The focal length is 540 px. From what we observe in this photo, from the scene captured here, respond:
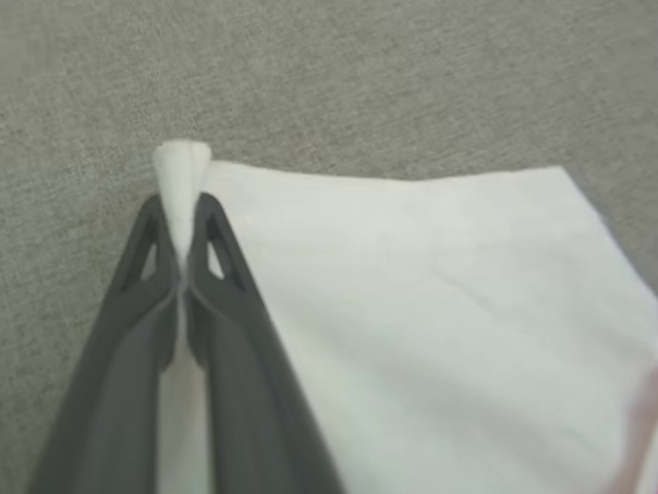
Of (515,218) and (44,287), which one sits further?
(515,218)

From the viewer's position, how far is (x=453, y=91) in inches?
6.65

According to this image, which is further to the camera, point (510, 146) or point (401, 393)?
point (510, 146)

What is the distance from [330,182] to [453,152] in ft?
0.125

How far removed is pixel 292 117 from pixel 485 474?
0.099 meters

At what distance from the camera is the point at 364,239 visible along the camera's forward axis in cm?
14.6

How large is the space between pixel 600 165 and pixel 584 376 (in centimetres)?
6.2

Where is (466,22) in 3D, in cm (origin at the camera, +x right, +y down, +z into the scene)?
(4.5, -7.4, 17.9)

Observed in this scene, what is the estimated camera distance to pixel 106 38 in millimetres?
150

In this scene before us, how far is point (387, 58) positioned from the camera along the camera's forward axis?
0.551 feet

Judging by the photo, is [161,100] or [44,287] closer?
[44,287]

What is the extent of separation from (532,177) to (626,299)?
0.126ft

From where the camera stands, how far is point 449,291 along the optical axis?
0.148 meters

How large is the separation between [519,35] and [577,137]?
0.125 feet

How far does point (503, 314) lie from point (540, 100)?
0.226 feet

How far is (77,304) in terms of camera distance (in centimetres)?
12.6

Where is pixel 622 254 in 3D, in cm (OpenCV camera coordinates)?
(7.8, 0.1, 16.5)

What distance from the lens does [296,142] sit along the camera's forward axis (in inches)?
5.99

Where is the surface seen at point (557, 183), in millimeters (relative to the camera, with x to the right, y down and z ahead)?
(63, -19, 167)

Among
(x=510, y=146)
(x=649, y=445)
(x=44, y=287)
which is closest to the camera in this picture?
(x=44, y=287)

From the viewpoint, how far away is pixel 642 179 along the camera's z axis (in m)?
0.175

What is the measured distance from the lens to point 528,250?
0.158m

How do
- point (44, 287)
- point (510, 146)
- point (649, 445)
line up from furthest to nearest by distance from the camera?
1. point (510, 146)
2. point (649, 445)
3. point (44, 287)
